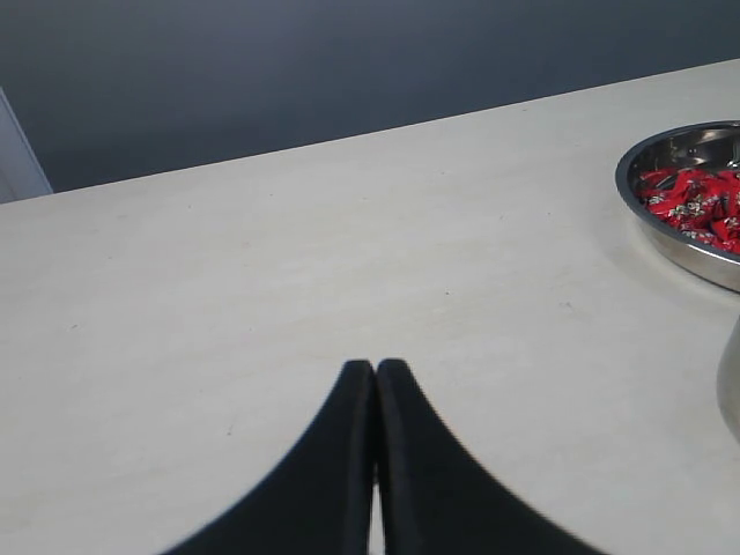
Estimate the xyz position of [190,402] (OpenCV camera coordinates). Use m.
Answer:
(-0.115, 0.098, 0.369)

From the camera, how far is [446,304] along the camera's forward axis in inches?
16.60

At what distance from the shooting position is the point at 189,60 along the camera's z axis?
0.81m

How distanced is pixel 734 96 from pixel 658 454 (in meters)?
0.54

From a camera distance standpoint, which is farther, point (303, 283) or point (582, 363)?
point (303, 283)

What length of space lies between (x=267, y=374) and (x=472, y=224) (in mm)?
229

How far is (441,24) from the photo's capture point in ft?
2.81

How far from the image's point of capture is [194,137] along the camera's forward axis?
873mm

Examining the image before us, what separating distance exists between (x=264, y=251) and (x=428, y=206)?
161 millimetres

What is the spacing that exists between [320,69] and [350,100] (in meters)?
0.07

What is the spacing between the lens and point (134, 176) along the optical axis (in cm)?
89.3

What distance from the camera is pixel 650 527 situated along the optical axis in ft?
0.88

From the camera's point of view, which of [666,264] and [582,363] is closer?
[582,363]

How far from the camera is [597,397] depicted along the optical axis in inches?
13.25

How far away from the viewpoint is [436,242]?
494 mm

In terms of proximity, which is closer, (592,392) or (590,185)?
(592,392)

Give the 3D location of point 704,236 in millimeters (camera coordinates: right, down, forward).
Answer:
(255, -12, 435)

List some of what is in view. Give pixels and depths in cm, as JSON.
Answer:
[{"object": "bowl", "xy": [682, 248], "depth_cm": 39.4}]
